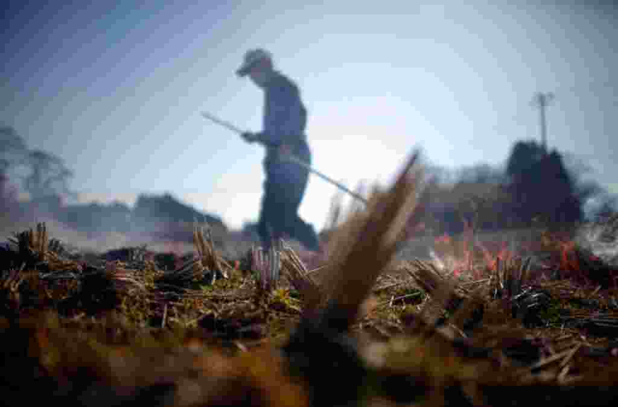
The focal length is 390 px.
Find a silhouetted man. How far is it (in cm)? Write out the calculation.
Position in the image: (277, 149)
Edge pixels: (265, 50), (289, 236)
Apparent span = √((289 - 265)² + (236 - 50)²) = 188 px
Real span ≈ 160.6 cm
Depth = focal length × real span / apparent span = 390 × 160.6 / 188 = 333.2 cm
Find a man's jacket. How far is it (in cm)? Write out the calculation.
Position in the image: (283, 120)
Edge pixels: (277, 159), (279, 73)
Apparent span = √((279 - 277)² + (159 - 73)²) = 86 px
Real span ≈ 74.2 cm
Depth = focal length × real span / apparent span = 390 × 74.2 / 86 = 336.5 cm
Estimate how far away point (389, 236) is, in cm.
97.7
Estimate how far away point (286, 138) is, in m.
3.279
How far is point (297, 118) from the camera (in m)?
3.344
